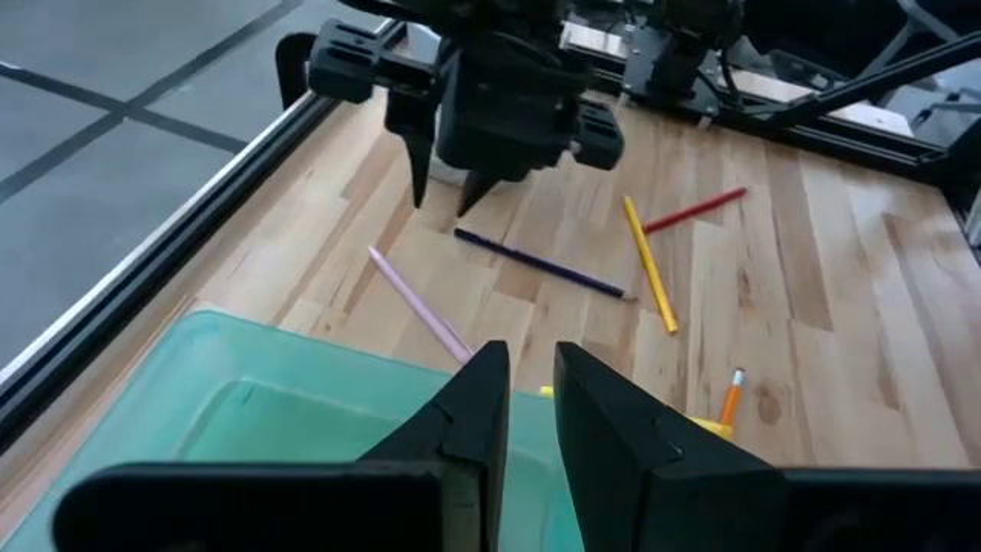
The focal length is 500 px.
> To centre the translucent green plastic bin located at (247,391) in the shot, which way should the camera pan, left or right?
Left
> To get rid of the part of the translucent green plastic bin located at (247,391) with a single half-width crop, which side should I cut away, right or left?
Left
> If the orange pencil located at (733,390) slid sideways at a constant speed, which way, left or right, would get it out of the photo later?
Left
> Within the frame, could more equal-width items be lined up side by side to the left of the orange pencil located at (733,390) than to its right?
Yes
